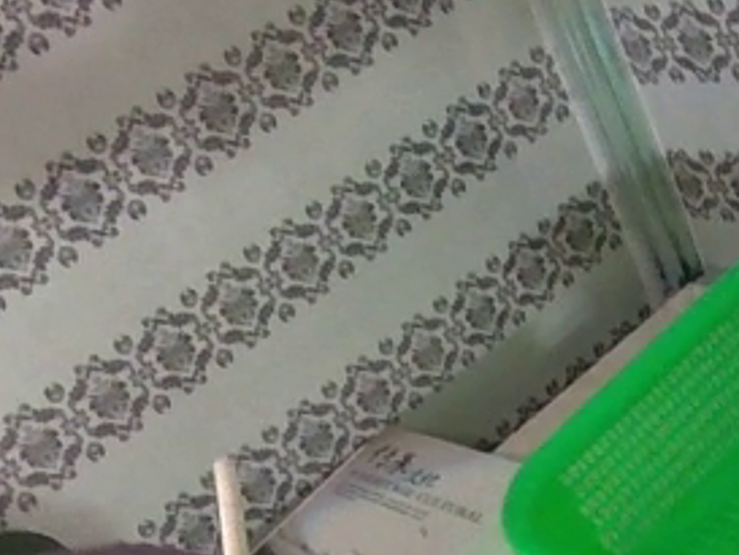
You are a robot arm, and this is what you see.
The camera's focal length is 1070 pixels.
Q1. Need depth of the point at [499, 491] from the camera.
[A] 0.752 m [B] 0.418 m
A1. [A] 0.752 m

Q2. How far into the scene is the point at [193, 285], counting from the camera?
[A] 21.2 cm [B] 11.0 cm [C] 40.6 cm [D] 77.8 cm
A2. [D] 77.8 cm

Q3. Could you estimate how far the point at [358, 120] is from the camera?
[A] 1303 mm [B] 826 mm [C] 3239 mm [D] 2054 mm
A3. [B] 826 mm

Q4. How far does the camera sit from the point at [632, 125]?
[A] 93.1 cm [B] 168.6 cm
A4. [A] 93.1 cm

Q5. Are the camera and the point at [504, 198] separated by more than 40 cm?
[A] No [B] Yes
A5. [B] Yes

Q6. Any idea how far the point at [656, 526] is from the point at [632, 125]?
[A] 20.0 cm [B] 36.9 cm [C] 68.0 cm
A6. [B] 36.9 cm

